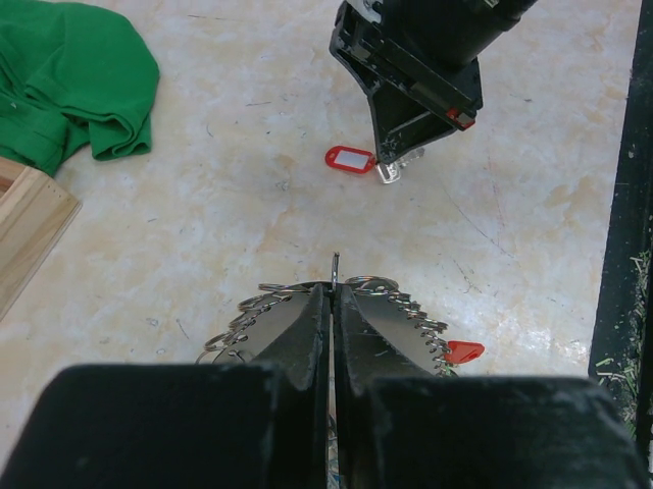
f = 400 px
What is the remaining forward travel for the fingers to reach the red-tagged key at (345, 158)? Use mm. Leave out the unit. 209
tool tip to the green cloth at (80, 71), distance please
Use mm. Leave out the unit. 394
